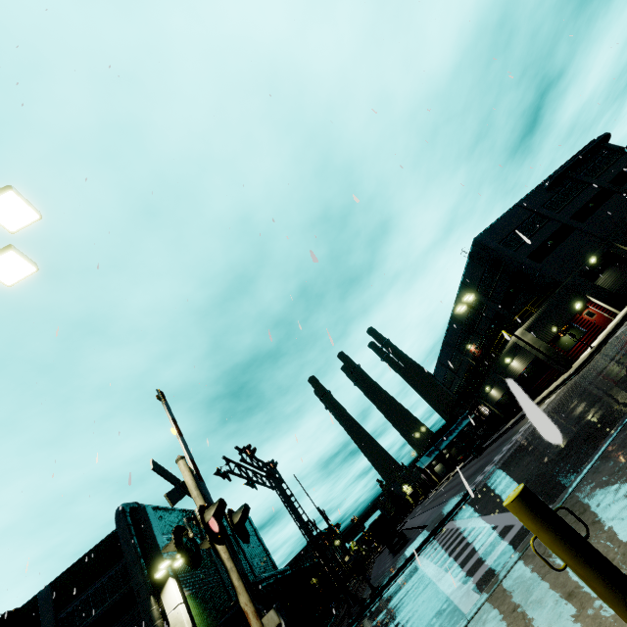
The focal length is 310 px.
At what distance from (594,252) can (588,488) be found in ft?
125

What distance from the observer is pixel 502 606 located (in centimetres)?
438

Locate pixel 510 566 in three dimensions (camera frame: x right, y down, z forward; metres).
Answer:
(3.22, 4.13, 5.11)

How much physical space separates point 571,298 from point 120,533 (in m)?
43.9

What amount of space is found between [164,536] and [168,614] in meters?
5.31

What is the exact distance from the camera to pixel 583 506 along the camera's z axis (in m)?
4.70

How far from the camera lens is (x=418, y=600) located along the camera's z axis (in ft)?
32.2

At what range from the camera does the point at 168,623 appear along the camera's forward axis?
21.3 metres

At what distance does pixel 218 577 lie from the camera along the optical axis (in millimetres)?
28453

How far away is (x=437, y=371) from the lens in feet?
216

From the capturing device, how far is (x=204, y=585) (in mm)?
25797

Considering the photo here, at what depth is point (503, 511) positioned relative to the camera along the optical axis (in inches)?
381

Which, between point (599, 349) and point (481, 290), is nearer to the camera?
point (599, 349)

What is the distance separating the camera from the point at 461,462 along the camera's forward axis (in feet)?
216

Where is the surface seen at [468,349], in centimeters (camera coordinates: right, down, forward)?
(2549, 587, 5147)

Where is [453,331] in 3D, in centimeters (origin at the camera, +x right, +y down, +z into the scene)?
(2311, 300, 5191)

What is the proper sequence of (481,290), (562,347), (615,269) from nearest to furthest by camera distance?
(562,347) → (615,269) → (481,290)

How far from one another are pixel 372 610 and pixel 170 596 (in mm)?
15214

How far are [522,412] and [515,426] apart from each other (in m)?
2.80

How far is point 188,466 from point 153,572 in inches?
961

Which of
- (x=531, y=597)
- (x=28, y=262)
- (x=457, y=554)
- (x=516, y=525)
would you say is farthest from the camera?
(x=457, y=554)

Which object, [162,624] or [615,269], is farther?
[615,269]

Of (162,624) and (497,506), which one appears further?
(162,624)
